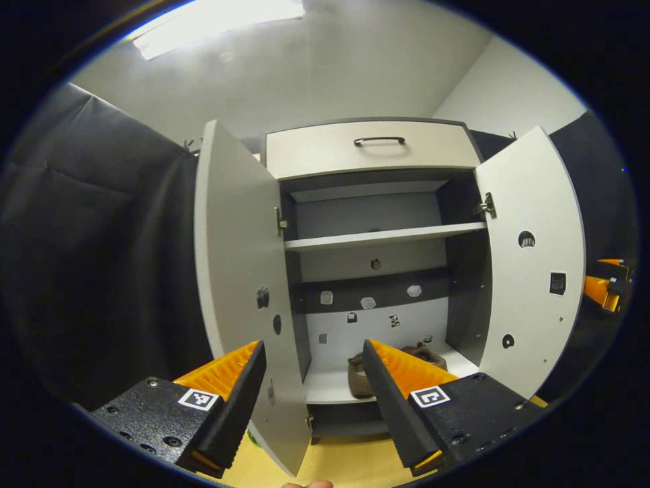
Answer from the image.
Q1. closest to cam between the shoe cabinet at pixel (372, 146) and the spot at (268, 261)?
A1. The spot at (268, 261).

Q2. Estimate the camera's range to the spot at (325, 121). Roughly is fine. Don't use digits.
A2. Forty-one centimetres.

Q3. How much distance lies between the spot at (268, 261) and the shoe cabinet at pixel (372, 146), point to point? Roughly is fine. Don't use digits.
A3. Thirty-three centimetres.

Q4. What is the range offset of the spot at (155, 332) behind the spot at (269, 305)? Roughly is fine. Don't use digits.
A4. Eight centimetres.

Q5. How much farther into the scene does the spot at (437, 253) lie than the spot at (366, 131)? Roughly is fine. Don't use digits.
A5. Twenty-five centimetres.

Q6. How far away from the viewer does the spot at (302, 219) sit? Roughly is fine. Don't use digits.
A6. Sixty-seven centimetres.

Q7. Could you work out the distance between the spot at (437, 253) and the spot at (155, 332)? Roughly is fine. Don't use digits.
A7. Eighty-nine centimetres.

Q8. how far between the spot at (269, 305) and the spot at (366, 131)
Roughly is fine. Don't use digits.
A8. Forty-three centimetres.

